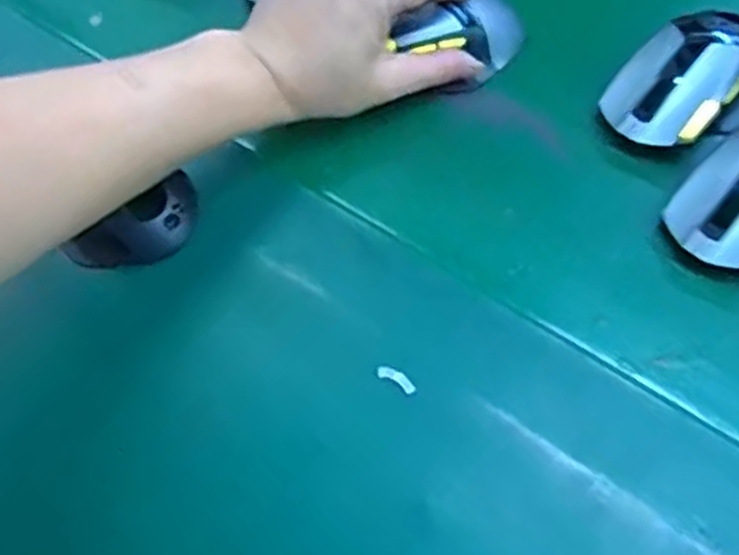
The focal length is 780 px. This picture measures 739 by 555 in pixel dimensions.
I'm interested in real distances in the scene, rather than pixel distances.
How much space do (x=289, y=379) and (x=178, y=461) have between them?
6.6 cm

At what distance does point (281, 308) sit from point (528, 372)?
134mm

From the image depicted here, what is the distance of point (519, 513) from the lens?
14.04 inches

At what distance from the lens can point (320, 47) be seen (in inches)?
16.59

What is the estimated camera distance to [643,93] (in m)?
0.441

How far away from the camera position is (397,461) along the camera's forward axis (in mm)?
379

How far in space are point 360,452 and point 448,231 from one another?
13.1cm

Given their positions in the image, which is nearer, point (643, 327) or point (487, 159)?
point (643, 327)

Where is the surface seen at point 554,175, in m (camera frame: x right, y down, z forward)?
(0.106, -0.059, 0.446)

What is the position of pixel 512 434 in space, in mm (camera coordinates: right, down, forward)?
(68, 75, 372)

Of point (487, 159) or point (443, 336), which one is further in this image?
point (487, 159)

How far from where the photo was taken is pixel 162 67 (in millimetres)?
393

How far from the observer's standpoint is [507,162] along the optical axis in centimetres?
45.3

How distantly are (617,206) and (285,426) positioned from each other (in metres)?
0.216

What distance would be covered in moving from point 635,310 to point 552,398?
0.222ft

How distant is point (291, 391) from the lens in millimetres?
400

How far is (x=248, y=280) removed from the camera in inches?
16.96

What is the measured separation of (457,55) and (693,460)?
26.6 cm

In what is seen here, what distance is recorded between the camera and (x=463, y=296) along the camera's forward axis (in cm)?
41.2

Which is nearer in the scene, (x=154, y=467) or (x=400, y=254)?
(x=154, y=467)

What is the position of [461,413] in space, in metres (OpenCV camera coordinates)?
(0.045, 0.066, 0.380)
